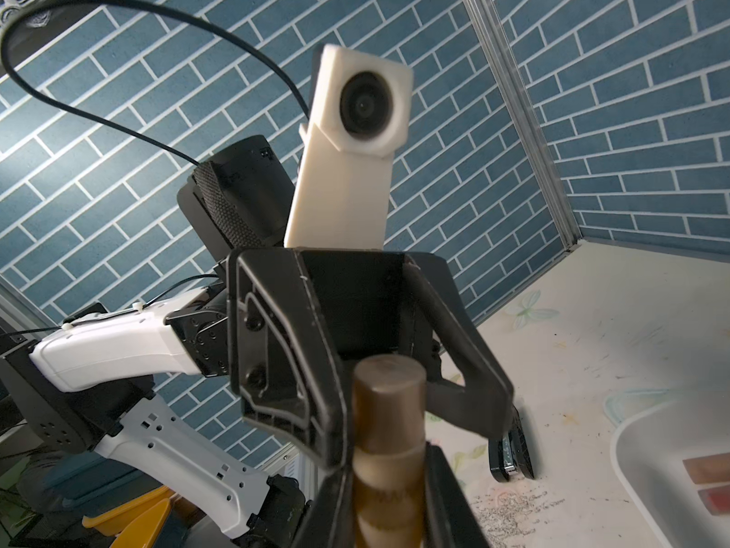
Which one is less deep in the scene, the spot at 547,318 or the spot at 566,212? the spot at 547,318
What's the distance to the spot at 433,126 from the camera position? 661 mm
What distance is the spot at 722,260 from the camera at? 451 mm
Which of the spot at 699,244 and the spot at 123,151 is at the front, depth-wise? the spot at 699,244
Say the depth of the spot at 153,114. 575 mm
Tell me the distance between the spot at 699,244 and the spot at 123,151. 1002 mm
